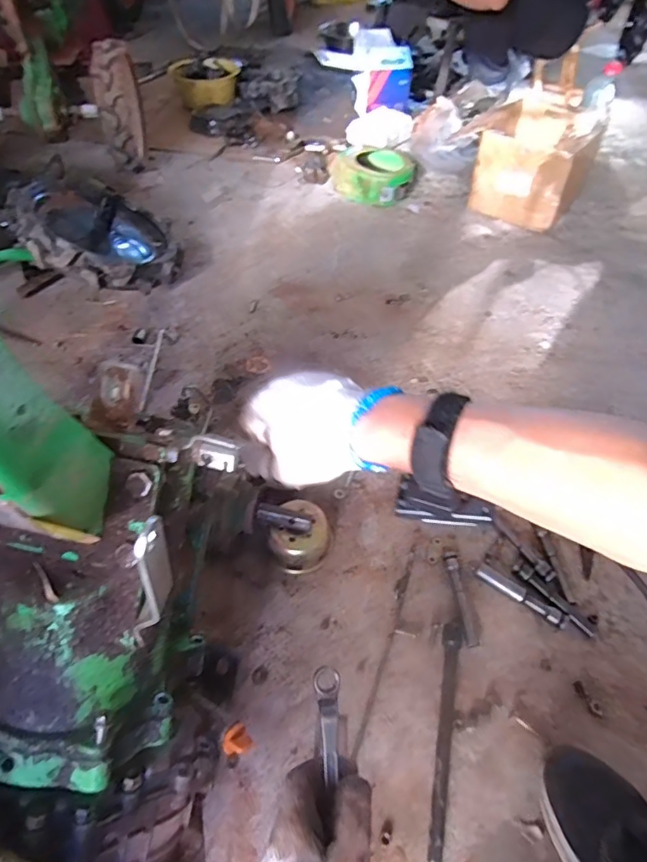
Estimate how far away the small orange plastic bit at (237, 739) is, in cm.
47.8
